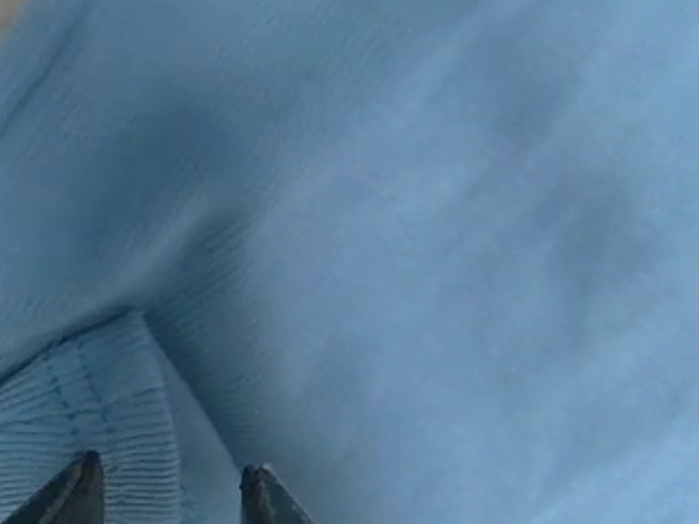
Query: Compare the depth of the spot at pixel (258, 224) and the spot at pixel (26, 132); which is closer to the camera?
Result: the spot at pixel (26, 132)
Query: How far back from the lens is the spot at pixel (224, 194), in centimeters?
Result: roughly 14.7 centimetres
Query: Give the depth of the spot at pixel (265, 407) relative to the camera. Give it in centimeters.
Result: roughly 17.0 centimetres
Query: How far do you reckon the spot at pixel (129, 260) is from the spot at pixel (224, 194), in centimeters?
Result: roughly 1.9 centimetres
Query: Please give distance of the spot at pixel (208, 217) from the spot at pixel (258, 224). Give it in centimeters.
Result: roughly 0.9 centimetres
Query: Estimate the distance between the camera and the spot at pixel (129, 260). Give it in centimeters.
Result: roughly 14.5 centimetres
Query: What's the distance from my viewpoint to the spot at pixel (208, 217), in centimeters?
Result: roughly 14.8 centimetres
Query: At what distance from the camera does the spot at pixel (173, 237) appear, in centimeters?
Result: roughly 14.7 centimetres
